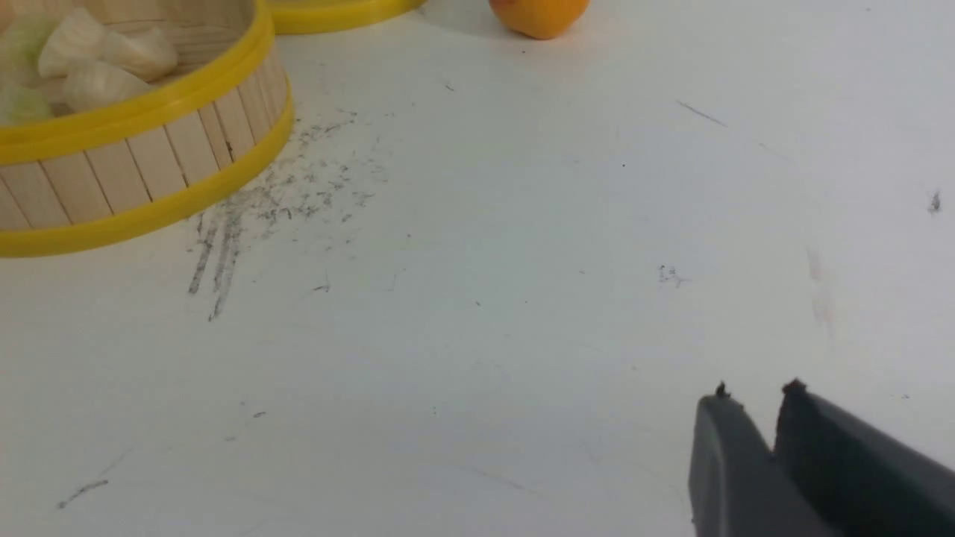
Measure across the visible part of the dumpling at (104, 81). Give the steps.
Actual size ~ 3.8 cm
Opposite edges: (63, 95), (130, 73)
Size in the image = sqrt((130 - 63)**2 + (95 - 73)**2) = 71 px
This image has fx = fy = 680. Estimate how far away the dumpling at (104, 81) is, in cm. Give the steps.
Depth = focal length * actual size / size in the image = 680 * 3.8 / 71 = 36.4 cm
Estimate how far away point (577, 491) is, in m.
0.233
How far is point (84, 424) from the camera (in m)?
0.261
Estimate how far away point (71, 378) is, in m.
0.278
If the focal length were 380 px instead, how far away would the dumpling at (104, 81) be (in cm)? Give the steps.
Depth = focal length * actual size / size in the image = 380 * 3.8 / 71 = 20.3 cm
